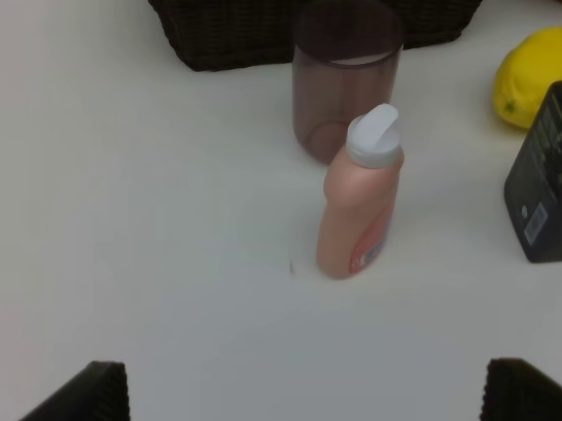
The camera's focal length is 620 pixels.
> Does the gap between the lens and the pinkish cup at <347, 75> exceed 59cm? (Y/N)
N.
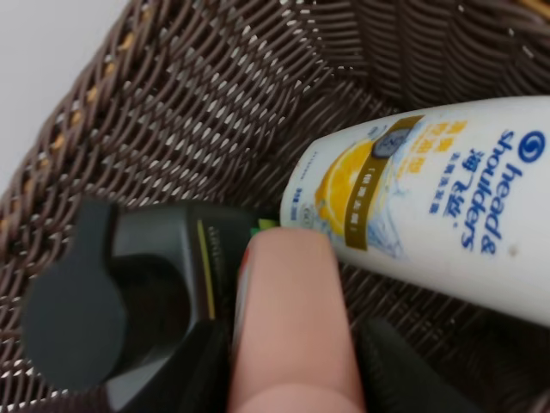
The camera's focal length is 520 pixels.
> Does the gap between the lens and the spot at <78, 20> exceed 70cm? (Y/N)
N.
